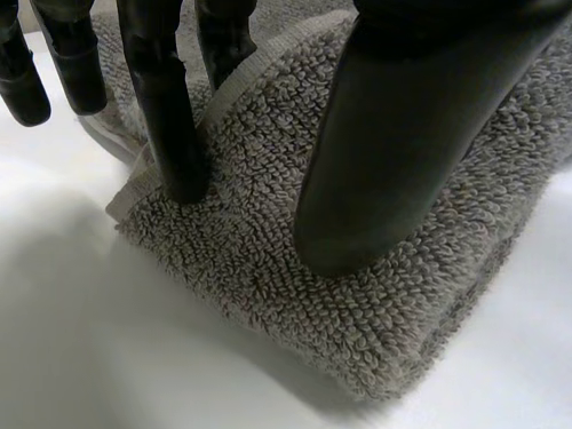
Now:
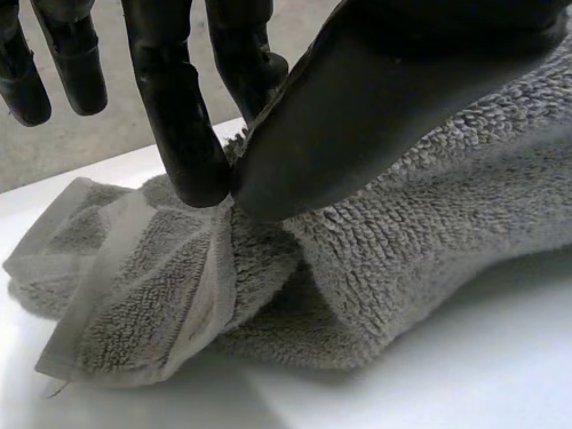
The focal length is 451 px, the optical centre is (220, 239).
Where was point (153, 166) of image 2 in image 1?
out of view
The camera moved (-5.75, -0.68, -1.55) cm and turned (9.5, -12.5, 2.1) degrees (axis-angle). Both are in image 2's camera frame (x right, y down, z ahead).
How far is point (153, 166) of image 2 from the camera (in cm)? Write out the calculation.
Match in image 1: out of view, so can't triangulate
Estimated depth ≈ 61.1 cm
